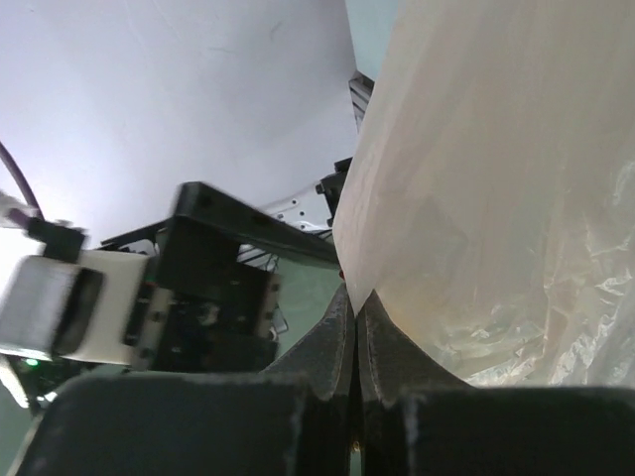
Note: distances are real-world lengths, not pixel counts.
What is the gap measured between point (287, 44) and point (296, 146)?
0.192 meters

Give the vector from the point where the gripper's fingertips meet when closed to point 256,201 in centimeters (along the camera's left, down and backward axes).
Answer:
(13.9, -9.3, -76.6)

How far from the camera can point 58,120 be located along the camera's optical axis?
73.3 centimetres

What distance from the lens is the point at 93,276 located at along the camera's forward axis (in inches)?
8.65

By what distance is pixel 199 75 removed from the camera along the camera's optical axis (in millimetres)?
754

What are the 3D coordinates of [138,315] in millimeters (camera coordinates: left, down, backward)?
(94, 41, -236)

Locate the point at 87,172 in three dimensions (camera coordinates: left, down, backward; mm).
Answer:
(399, -116, -791)

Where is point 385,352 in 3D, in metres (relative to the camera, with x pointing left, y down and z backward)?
(-0.014, 0.023, -0.083)

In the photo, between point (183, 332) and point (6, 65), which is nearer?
point (183, 332)

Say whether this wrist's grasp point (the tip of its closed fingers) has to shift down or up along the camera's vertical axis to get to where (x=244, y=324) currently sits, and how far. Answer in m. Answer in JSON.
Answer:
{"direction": "down", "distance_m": 0.039}

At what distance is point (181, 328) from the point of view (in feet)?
0.819

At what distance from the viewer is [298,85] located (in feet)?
2.642

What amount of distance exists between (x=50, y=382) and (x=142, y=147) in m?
0.598

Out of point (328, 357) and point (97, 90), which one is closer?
point (328, 357)

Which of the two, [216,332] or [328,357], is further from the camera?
[216,332]

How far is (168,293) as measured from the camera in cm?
24.3

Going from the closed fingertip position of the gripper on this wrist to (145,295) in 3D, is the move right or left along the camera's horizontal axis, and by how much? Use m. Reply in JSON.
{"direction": "left", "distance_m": 0.105}

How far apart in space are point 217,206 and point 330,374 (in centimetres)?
18.9

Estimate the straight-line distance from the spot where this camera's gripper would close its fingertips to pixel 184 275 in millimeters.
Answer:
133

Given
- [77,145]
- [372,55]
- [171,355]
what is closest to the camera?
[171,355]

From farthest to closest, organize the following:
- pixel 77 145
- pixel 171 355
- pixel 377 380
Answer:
pixel 77 145 > pixel 171 355 > pixel 377 380

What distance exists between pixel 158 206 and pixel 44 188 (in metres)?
0.182

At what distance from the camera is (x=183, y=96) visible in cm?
76.4

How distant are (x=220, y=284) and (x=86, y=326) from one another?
2.84 inches

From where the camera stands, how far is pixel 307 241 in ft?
0.853

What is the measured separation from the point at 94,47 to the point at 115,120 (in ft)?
0.379

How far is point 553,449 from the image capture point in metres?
0.028
